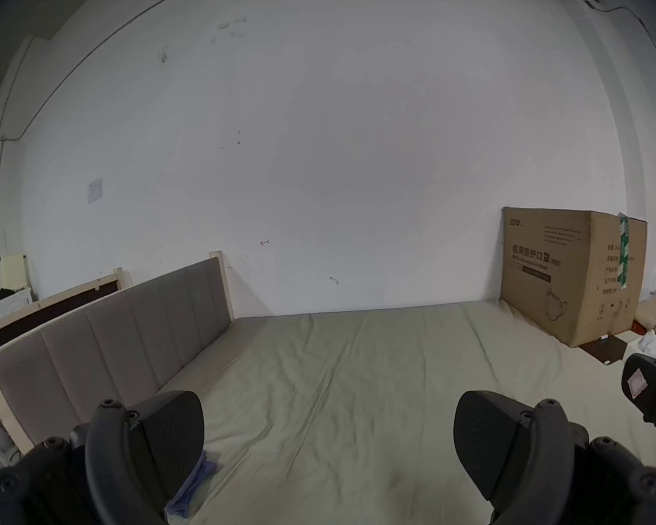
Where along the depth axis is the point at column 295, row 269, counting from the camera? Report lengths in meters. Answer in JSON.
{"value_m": 1.224}

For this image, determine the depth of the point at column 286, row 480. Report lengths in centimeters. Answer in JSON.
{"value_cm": 33.9}

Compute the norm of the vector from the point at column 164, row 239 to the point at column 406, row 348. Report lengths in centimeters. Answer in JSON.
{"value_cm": 140.4}

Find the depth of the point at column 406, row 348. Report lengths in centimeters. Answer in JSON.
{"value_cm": 79.9}

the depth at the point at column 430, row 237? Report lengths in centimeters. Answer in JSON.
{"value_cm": 113.9}

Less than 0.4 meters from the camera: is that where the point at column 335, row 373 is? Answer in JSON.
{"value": false}

